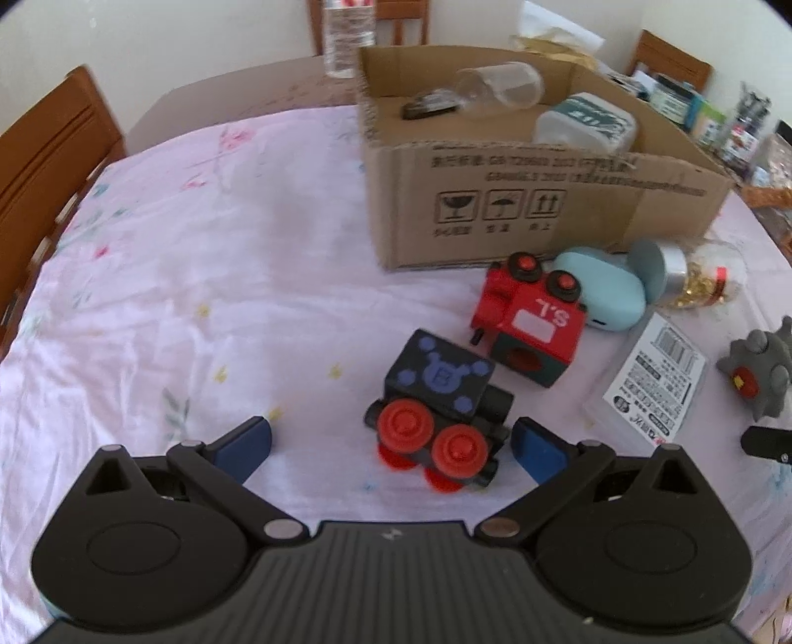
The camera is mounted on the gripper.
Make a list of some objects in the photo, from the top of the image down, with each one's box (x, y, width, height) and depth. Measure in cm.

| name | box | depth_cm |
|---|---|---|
| clear jar | [323, 0, 53, 78] | 33.8 |
| cardboard box | [358, 46, 374, 222] | 15.5 |
| clear plastic cup | [455, 61, 89, 57] | 26.0 |
| white plastic container | [533, 93, 105, 61] | 20.6 |
| light blue plastic case | [553, 247, 93, 84] | 16.6 |
| red toy car | [471, 253, 115, 134] | 14.9 |
| clear package with label | [584, 311, 124, 145] | 14.3 |

